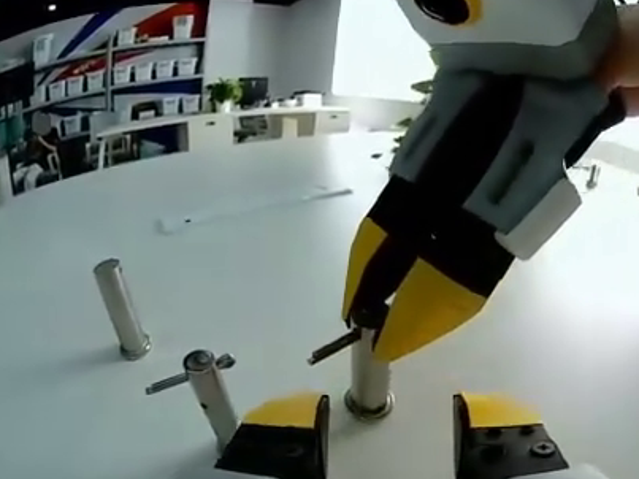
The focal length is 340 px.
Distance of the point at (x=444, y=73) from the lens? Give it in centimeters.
around 13.7 centimeters
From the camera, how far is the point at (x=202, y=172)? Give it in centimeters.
around 66.8 centimeters
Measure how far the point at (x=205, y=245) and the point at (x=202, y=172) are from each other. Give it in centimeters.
around 36.8 centimeters
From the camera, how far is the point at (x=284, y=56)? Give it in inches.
around 193.4 inches
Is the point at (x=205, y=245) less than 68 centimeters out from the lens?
yep
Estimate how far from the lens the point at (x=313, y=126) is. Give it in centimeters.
around 316.0 centimeters
